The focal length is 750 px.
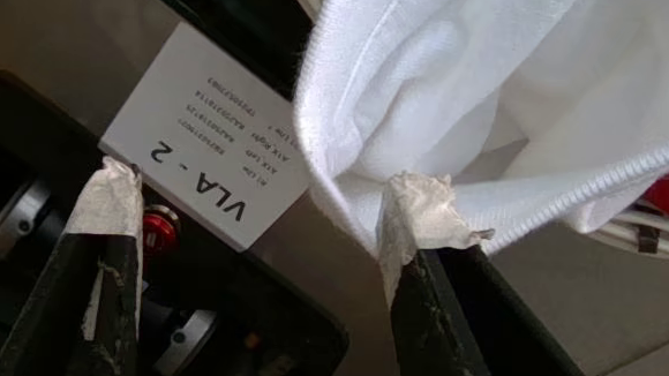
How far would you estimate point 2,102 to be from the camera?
40.1 cm

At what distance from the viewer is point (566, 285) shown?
678mm

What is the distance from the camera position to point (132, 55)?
35.9 cm

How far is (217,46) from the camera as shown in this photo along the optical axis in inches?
13.59

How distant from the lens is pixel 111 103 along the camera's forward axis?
0.379 metres

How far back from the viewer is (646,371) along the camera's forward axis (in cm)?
71.3

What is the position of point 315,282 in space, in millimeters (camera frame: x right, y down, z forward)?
(-12, 53, 423)

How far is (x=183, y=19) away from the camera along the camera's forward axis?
343 millimetres

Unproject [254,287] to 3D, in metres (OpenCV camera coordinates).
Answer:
(-0.047, 0.059, 0.438)

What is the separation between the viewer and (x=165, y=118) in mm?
373

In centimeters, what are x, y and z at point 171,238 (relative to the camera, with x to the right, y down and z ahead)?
(-9.3, 2.9, 41.8)

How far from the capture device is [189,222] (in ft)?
1.365
